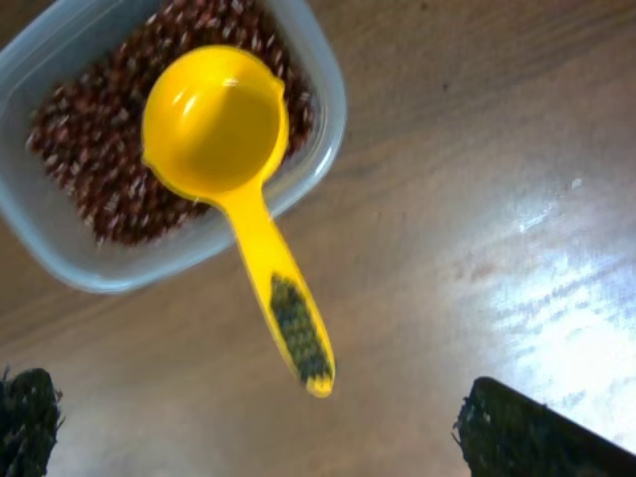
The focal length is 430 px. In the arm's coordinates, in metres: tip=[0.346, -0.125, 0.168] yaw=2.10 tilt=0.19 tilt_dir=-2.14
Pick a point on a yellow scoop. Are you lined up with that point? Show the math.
Yellow scoop: at (216, 114)
Going straight down, the gripper lands at: (283, 266)
Offset right in the image ≈ -0.032 m
Offset up in the image ≈ 0.062 m
Image right, in the arm's axes = (cos(yaw), sin(yaw)) = (cos(2.10), sin(2.10)) = (-0.505, 0.863)
Image up, in the arm's axes = (-sin(yaw), cos(yaw)) = (-0.863, -0.505)
Move = offset right × image right + offset up × image up = -0.032 × (-0.505, 0.863) + 0.062 × (-0.863, -0.505) = (-0.037, -0.059) m
Target = tip + move = (0.346, -0.125) + (-0.037, -0.059) = (0.309, -0.184) m
Distance to move = √((-0.037)² + (-0.059)²) = 0.070 m
Lined up (within 0.02 m)? 0.070 ≥ 0.02, so no
